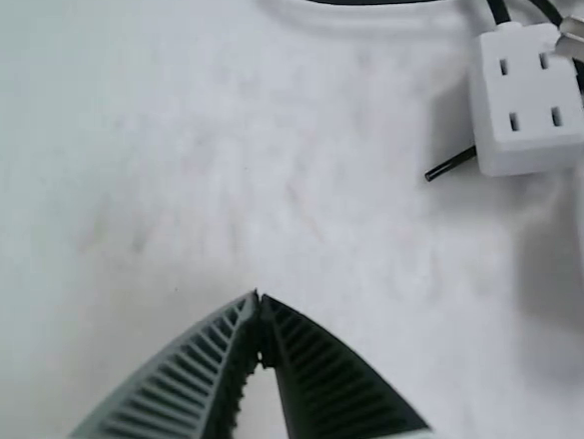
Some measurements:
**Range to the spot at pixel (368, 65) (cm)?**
16.6

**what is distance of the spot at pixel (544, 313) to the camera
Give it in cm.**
13.6

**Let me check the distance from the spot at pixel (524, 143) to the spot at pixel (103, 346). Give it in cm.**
15.0

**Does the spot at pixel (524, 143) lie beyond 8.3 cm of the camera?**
yes

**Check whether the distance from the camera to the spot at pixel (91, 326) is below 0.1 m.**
no

